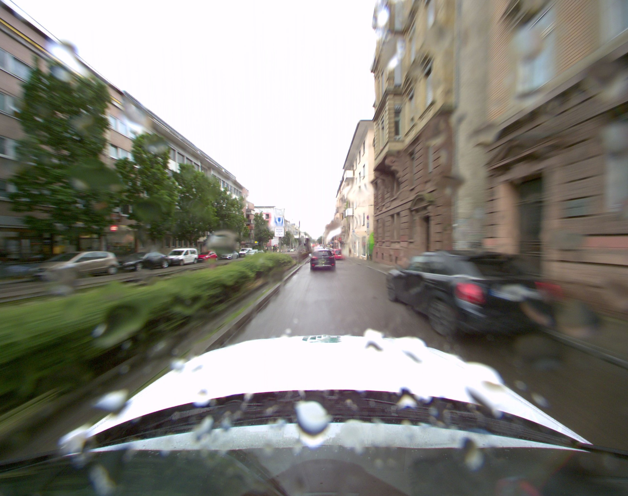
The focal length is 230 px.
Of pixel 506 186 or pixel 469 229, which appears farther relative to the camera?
pixel 469 229

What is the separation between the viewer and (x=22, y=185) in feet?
47.4

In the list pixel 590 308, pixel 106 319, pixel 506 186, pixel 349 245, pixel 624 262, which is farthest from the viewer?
pixel 349 245

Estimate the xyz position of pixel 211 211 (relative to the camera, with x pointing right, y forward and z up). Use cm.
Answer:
(-1460, 3214, 479)

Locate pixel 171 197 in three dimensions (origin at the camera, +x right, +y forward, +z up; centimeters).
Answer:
(-1581, 2529, 518)

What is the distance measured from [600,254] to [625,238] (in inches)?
16.1

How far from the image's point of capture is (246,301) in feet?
21.2

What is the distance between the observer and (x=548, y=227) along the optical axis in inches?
223

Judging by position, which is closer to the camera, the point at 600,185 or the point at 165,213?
the point at 600,185

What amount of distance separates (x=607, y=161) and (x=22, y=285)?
70.3 feet

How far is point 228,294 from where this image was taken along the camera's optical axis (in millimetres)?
6048

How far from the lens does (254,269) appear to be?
893 cm

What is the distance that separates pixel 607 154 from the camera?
4.86 metres

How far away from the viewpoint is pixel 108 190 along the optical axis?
1752cm

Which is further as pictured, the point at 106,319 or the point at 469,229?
the point at 469,229

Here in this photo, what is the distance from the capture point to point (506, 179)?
693 cm

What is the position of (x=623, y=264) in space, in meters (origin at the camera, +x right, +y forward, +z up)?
(5.58, 4.29, -0.32)

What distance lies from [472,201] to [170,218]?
83.4 feet

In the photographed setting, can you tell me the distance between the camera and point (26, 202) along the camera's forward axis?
54.5 ft

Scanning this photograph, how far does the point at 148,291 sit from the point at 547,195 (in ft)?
27.9

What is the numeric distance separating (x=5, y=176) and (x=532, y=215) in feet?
92.2

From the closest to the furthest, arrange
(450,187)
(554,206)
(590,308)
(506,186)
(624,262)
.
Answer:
1. (624,262)
2. (590,308)
3. (554,206)
4. (506,186)
5. (450,187)

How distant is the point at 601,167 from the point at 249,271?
870cm
